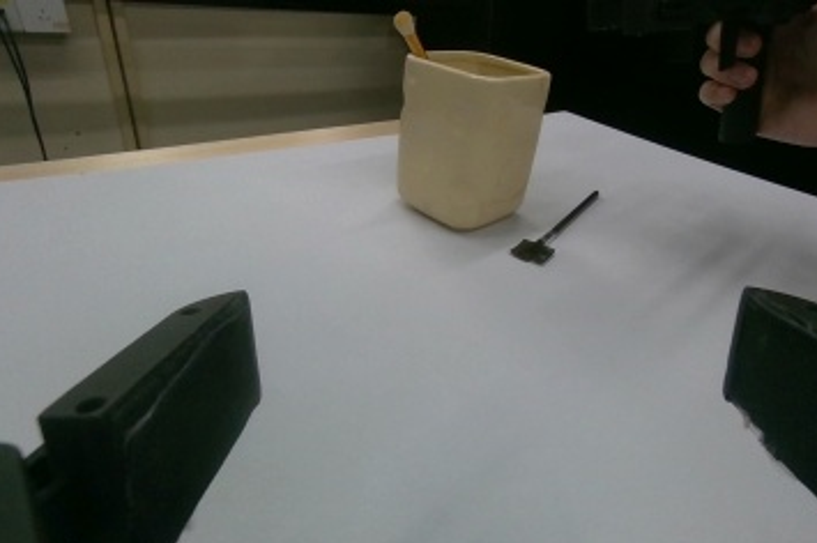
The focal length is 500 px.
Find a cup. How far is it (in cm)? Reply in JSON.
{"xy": [472, 93], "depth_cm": 31.1}
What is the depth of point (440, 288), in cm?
30.4
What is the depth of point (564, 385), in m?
0.245
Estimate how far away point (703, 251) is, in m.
0.393
